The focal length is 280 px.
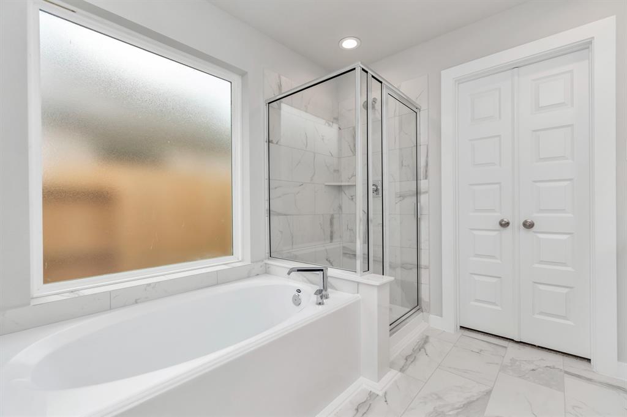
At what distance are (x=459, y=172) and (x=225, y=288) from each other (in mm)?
2038

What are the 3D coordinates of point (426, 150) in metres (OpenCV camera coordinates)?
(0.99, -0.51, 2.47)

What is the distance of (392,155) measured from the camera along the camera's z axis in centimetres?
213

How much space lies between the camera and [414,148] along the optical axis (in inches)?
96.3

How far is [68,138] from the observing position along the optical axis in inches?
59.5

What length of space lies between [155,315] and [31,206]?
2.65 ft

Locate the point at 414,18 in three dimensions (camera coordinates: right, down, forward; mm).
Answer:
(782, -1467, 2176)

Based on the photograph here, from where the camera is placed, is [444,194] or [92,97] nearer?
[92,97]

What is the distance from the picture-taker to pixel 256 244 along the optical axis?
228 cm

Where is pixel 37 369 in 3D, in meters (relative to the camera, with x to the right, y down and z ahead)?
(-1.05, 0.61, 1.07)

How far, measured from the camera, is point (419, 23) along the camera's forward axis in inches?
88.0

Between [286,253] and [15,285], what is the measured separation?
59.7 inches

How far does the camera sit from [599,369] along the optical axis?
1.73 metres

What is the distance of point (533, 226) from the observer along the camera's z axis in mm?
2047

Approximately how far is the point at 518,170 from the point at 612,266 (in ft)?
2.59

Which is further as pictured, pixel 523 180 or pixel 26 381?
pixel 523 180

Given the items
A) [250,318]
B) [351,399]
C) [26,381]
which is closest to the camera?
[26,381]

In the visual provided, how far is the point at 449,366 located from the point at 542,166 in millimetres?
1532

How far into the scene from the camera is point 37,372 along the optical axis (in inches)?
42.0

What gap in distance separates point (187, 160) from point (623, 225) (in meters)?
2.80

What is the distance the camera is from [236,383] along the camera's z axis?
1041mm

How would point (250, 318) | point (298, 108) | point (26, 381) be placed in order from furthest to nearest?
point (298, 108) > point (250, 318) > point (26, 381)

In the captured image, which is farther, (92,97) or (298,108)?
(298,108)
